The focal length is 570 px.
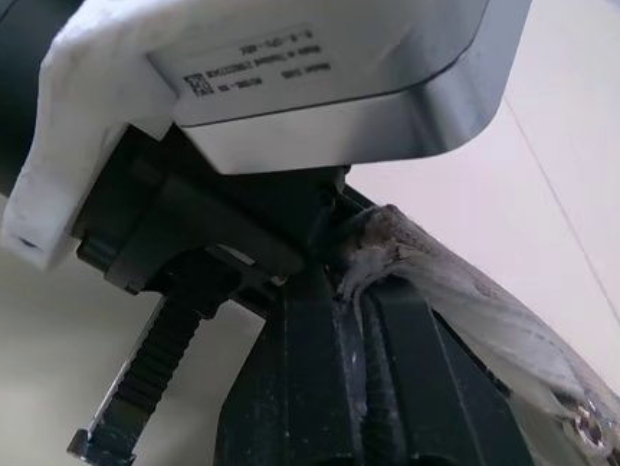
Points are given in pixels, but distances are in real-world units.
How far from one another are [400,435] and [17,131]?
0.077 metres

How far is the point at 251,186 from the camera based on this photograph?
9.5cm

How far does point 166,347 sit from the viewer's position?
4.24 inches

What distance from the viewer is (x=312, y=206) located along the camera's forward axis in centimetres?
10.0

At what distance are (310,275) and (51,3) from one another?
62 mm

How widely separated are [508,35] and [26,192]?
0.075 metres

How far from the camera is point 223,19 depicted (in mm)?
60

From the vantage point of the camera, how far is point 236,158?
0.083 meters

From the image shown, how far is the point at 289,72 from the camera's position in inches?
2.50

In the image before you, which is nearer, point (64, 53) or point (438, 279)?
point (64, 53)

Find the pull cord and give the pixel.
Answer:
(456, 286)

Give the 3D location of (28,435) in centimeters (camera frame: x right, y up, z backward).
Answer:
(-6.2, -4.4, -11.9)

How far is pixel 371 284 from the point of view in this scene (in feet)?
0.288

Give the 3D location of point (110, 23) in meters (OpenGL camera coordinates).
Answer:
(-0.024, 0.025, -0.067)

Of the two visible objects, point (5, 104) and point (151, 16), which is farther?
point (5, 104)

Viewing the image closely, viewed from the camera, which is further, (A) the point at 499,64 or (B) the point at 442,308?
(B) the point at 442,308

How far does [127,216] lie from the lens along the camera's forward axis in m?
0.098
